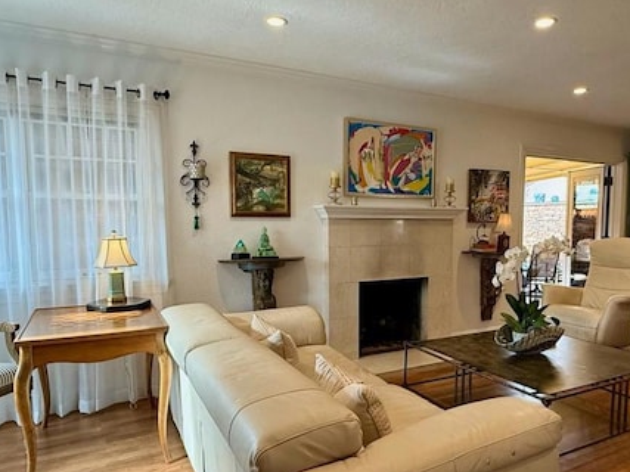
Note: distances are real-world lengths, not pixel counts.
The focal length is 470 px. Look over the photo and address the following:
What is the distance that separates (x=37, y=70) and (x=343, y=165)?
2199mm

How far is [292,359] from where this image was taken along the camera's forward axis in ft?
7.20

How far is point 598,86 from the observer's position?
3825 mm

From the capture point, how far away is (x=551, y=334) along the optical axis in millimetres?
2751

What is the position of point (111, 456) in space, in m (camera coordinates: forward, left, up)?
(2.67, 1.10, -1.21)

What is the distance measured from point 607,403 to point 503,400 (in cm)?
220

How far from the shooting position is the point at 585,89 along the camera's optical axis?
3.92m

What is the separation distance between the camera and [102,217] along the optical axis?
3349mm

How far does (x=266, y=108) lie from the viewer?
12.6 feet

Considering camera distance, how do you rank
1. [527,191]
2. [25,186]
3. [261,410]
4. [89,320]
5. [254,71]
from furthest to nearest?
[527,191]
[254,71]
[25,186]
[89,320]
[261,410]

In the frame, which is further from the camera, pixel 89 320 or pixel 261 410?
pixel 89 320

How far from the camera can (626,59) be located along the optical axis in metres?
3.18

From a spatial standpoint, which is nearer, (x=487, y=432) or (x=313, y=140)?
(x=487, y=432)

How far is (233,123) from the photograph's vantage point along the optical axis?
373 cm

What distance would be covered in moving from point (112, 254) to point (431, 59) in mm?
2520

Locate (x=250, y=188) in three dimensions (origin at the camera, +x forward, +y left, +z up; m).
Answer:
(3.78, 0.49, 0.37)

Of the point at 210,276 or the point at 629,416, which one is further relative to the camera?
the point at 210,276

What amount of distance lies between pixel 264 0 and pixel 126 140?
55.3 inches

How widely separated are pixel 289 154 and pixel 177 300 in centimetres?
144

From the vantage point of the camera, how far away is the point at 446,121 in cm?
450

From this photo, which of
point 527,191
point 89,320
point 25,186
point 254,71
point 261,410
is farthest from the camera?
point 527,191

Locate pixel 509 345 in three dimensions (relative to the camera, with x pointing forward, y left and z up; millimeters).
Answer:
(2770, -1224, -688)

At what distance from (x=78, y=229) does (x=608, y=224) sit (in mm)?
5911
